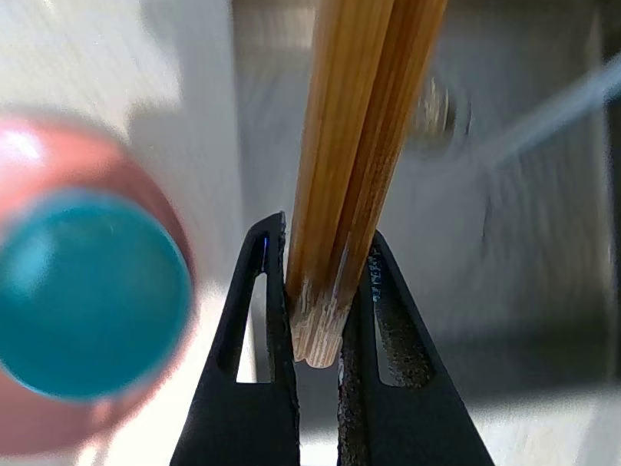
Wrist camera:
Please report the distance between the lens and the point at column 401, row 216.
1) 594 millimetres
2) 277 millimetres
1) 594 millimetres
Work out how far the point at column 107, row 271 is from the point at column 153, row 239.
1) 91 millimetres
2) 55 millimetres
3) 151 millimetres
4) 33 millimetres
4) 33 millimetres
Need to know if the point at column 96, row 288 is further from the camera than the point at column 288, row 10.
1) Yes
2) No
2) No
